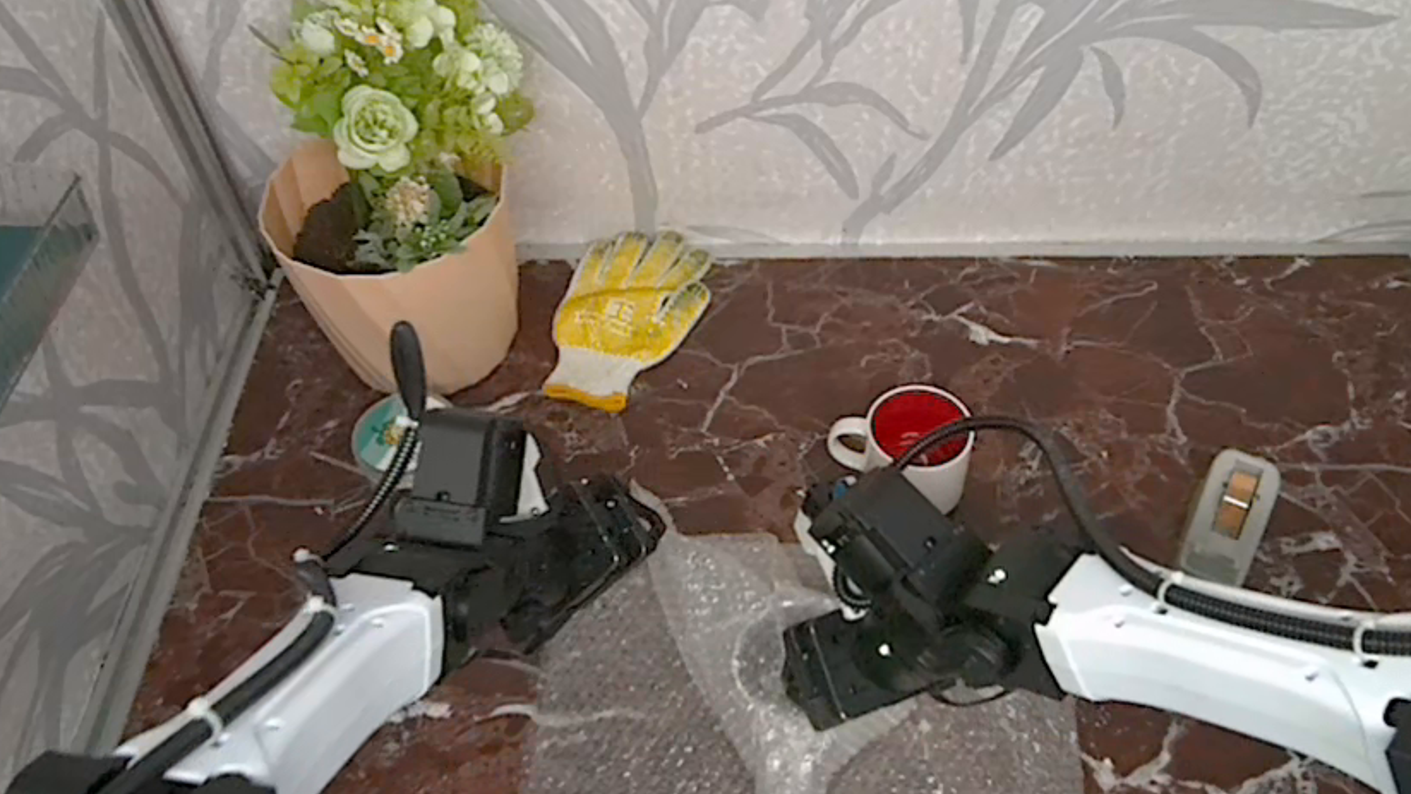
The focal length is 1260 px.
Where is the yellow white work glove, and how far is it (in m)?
(630, 299), 1.186 m
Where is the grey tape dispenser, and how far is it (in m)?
(1233, 503), 0.995 m
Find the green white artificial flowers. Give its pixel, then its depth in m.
(402, 64), 0.961 m
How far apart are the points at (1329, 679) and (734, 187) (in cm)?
81.8
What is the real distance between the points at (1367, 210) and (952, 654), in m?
0.812
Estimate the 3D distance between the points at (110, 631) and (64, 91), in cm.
43.2
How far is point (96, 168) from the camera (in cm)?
101.7
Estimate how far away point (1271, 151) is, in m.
1.189
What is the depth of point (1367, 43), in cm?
109.6
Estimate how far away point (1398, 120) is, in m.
1.154
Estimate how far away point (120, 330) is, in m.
1.051
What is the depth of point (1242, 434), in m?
1.103
